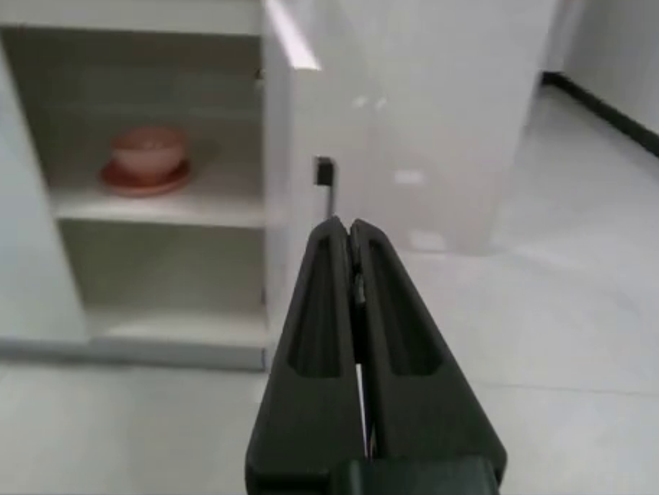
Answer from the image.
depth of point (522, 74)
119.3 cm
How far off is point (198, 143) from whoever took this picture?
100.8 cm
Not the pixel distance, the real one: how far is point (522, 74) from point (198, 143)?
81.6 cm
Depth of point (514, 290) from the viewer?
124.6 cm
